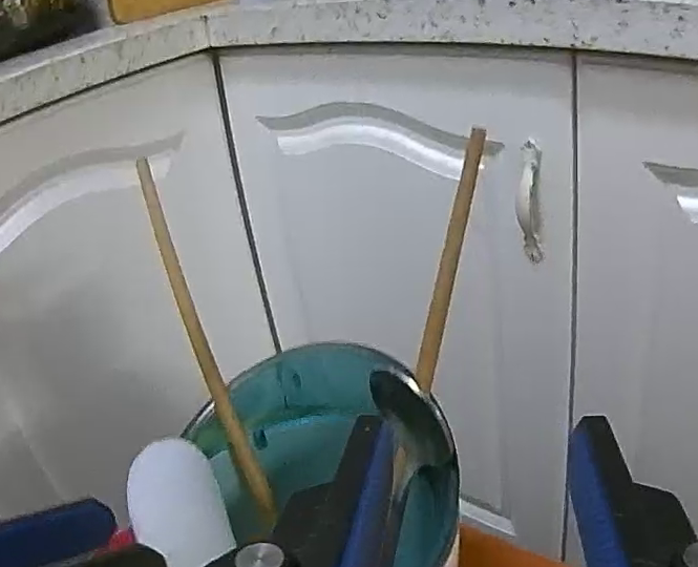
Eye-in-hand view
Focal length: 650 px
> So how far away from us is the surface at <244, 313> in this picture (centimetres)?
87.8cm
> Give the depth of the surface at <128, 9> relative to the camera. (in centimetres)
88.4cm
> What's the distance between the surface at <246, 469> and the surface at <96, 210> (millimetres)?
495mm
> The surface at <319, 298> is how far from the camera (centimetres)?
81.2cm
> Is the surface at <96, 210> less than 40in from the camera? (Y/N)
Y
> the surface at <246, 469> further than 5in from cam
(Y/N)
Y
